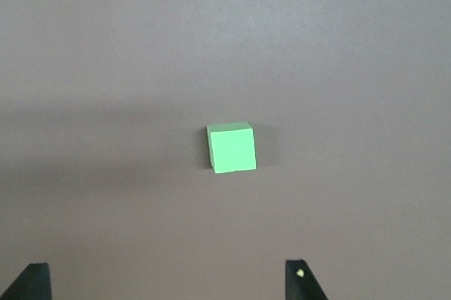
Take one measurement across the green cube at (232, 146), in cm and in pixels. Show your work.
True span ≈ 6.2 cm
Edges: (210, 149), (254, 144)
Span in pixels = sqrt((254 - 210)^2 + (149 - 144)^2) = 44 px
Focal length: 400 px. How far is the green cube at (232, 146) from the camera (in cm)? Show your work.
Distance = focal length * true span / span in pixels = 400 * 6.2 / 44 = 56.4 cm
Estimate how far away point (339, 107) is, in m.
0.609
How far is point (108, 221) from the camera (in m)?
0.635
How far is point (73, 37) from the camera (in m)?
0.585
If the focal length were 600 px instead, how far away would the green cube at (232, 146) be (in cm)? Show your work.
Distance = focal length * true span / span in pixels = 600 * 6.2 / 44 = 84.5 cm
